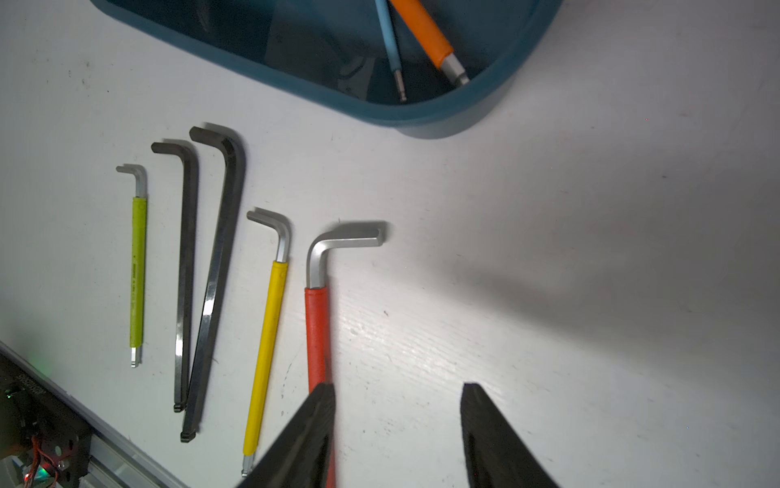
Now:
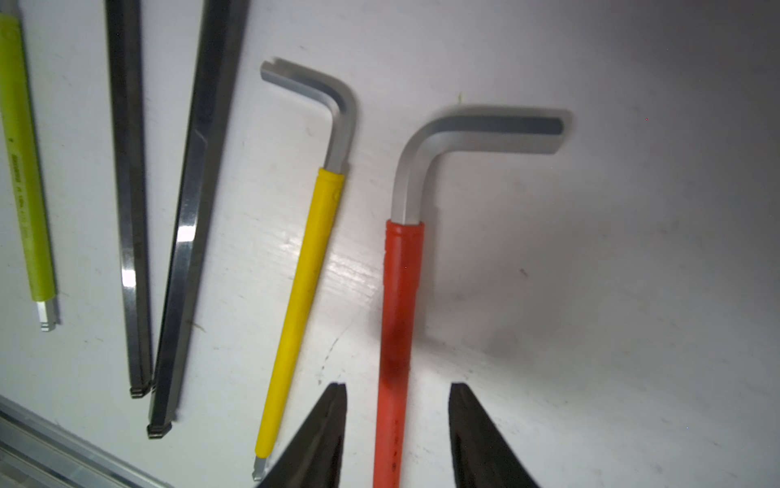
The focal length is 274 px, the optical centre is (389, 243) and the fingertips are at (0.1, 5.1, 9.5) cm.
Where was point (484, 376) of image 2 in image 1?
[376, 386]
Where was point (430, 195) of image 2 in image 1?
[325, 271]
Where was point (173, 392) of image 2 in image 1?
[197, 407]
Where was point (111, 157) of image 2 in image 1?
[178, 261]
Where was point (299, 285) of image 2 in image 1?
[266, 328]
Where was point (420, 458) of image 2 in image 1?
[347, 455]
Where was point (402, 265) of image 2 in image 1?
[316, 313]
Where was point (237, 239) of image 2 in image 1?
[237, 303]
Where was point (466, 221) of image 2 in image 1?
[351, 284]
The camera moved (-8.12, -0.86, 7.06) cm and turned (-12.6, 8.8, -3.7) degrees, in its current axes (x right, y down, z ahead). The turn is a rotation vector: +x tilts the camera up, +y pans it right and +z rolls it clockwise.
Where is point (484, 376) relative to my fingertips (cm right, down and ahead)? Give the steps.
Match in image 1: (376, 386)
Lens distortion: small
Corrected for the turn = (376, 386) rotated by (12.6, -8.8, 3.7) degrees = (329, 316)
Parallax in x = 329 - 484 = -155 px
Pixels from centre = 329 - 389 = -60 px
Depth = (focal length · move right - pixels from centre · move ahead) / parallax = (274 · (-8.12) - (-60) · 7.06) / (-155) = (-2224.88 - (-423.6)) / (-155) = -1801.28 / (-155) = 11.6 cm
Right of the camera ≈ 4.0 cm
Down from the camera ≈ 5.3 cm
Offset = (right, down, depth) - fingertips = (4.0, 5.3, 11.6) - (0.1, 5.1, 9.5) = (3.9, 0.2, 2.1) cm
Would the fingertips close on that exact spot? no
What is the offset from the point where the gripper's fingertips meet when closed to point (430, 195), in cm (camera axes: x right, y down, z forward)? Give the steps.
Match in image 1: (325, 271)
Lens distortion: small
Corrected for the turn = (325, 271) rotated by (12.6, -8.8, 3.7) degrees = (278, 204)
Parallax in x = 278 - 430 = -152 px
Pixels from centre = 278 - 389 = -111 px
Depth = (focal length · move right - pixels from centre · move ahead) / parallax = (274 · (-8.12) - (-111) · 7.06) / (-152) = (-2224.88 - (-783.66)) / (-152) = -1441.22 / (-152) = 9.5 cm
Right of the camera ≈ 1.4 cm
Down from the camera ≈ -1.5 cm
Offset = (right, down, depth) - fingertips = (1.4, -1.5, 9.5) - (0.1, 5.1, 9.5) = (1.3, -6.6, 0.0) cm
Would the fingertips close on that exact spot? no
